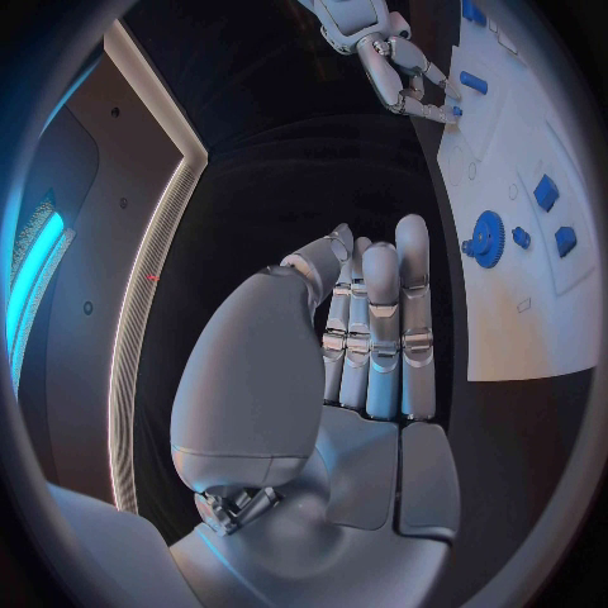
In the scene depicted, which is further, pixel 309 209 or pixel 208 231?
pixel 208 231

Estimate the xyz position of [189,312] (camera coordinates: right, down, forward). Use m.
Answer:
(-0.709, 0.040, 0.901)

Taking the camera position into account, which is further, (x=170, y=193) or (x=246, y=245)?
(x=170, y=193)

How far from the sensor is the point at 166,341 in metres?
0.93

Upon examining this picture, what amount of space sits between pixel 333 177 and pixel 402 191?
0.996 feet

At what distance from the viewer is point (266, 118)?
874 mm

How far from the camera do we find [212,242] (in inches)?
37.25

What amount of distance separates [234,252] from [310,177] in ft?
1.61

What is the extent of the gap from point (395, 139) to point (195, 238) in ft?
4.24

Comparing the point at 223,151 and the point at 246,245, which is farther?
the point at 223,151

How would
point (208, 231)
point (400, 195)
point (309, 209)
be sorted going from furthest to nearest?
1. point (208, 231)
2. point (309, 209)
3. point (400, 195)

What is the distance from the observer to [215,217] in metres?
0.99

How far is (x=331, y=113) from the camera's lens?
736 millimetres

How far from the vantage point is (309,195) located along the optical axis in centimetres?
73.2

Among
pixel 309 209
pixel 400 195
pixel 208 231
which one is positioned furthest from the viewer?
pixel 208 231

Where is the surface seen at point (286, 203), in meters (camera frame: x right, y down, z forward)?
(-0.097, -0.387, 0.776)

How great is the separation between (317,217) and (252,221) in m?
0.36

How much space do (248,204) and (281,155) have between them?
0.995 ft

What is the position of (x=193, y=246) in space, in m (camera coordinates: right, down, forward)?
(-0.793, -0.321, 1.027)

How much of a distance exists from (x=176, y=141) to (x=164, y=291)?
1.07 meters

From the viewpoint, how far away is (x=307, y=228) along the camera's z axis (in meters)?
0.71

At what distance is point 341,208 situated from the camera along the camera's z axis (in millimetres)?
660

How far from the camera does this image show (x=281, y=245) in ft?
2.44
